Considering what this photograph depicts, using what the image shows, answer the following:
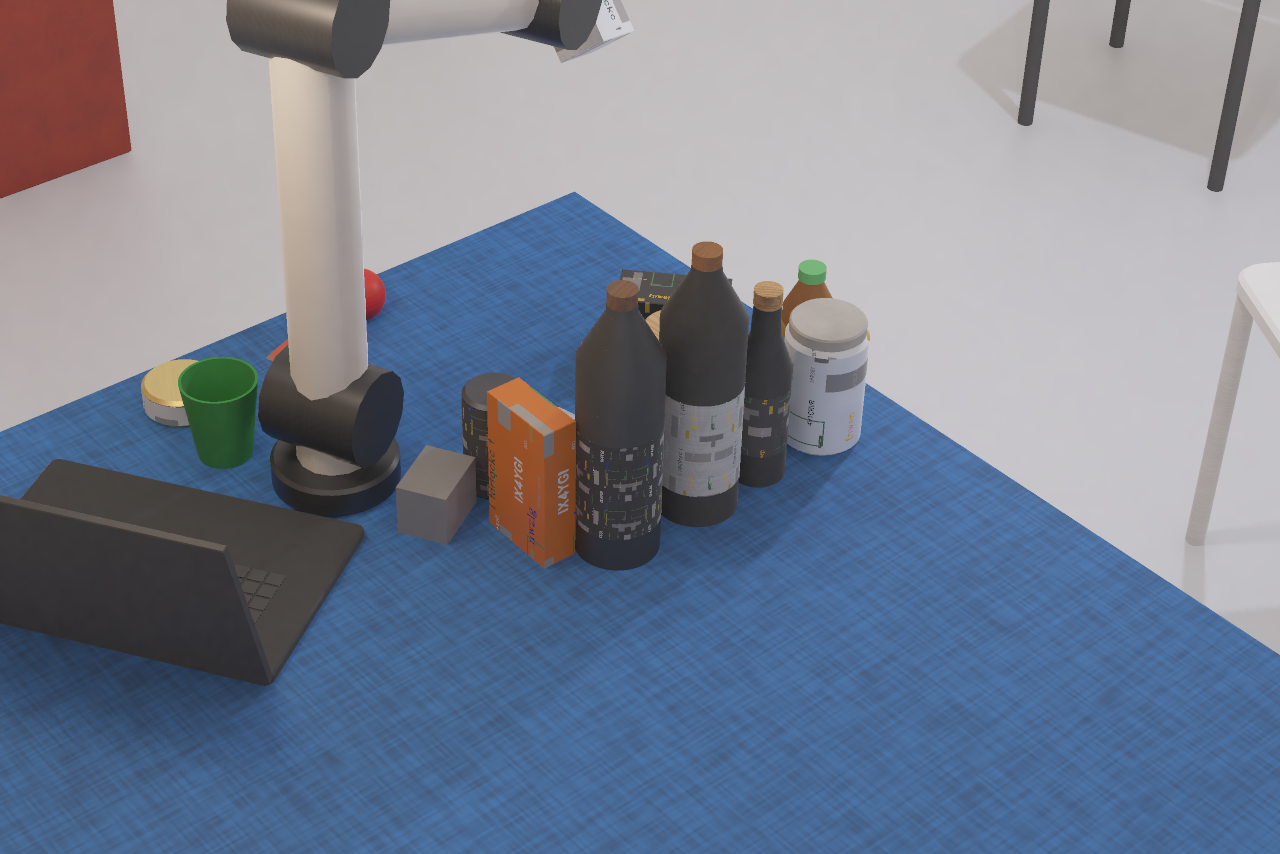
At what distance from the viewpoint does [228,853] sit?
205.3cm

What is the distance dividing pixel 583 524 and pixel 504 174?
1.906 m

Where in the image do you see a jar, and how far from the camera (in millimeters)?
(826, 375), 2450 millimeters

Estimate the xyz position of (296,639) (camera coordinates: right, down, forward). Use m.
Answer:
(-0.330, 0.204, 2.260)

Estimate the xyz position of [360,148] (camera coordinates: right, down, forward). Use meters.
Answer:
(-0.502, -0.500, 4.226)

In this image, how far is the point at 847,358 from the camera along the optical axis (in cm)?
244.2

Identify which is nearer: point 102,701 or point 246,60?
point 102,701

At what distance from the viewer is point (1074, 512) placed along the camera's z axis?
11.311 ft

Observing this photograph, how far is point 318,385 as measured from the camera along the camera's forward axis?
2353mm

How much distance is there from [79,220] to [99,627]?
1922 millimetres

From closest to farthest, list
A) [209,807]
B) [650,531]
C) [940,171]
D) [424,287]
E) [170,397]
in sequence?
[209,807] < [650,531] < [170,397] < [424,287] < [940,171]

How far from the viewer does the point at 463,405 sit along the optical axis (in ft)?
7.858

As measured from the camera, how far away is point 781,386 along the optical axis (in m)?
2.404

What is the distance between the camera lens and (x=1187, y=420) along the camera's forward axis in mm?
3633

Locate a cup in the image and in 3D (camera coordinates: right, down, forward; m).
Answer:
[221,409], at (-0.430, -0.018, 2.420)

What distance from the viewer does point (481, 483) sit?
2434mm

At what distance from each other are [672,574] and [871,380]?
139.4 cm

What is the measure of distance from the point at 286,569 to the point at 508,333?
1.563ft

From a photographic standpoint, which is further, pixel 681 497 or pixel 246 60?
pixel 246 60
